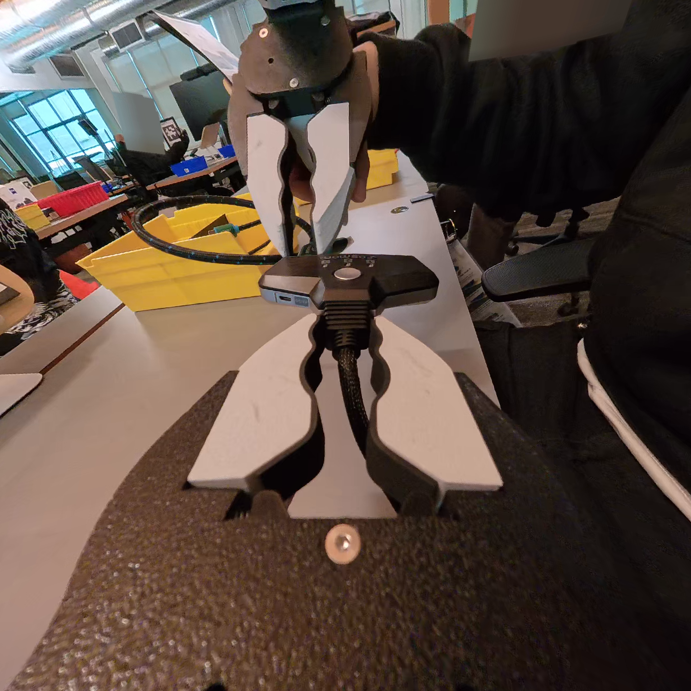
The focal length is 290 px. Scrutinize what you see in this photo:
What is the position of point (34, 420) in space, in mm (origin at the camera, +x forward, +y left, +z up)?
(339, 364, -88)

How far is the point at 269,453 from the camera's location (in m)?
0.068

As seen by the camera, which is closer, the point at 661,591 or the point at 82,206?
the point at 661,591

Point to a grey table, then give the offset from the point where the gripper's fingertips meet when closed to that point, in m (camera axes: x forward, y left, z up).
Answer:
(112,392), offset (0.201, 0.276, -0.067)

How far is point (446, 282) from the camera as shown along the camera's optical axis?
0.345 metres

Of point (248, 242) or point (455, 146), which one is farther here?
point (248, 242)

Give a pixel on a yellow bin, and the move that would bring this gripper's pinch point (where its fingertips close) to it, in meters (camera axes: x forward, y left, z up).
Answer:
[168, 269], offset (0.276, 0.255, 0.099)

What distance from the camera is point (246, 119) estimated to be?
189mm

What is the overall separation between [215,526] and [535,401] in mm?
293

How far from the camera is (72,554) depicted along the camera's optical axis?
0.677ft

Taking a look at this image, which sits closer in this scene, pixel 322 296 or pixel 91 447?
pixel 322 296

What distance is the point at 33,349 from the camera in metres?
0.496

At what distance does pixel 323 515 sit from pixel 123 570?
0.156 metres

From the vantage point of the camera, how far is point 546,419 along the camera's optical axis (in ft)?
0.824

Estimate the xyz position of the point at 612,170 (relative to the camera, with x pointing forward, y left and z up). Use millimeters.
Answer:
(284, -261, 171)

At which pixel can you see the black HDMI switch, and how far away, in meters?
[347, 278], 0.153 meters

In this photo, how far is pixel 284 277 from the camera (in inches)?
6.23

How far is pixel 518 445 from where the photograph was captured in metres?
0.070

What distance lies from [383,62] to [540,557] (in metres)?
0.326

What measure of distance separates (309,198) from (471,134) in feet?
0.561
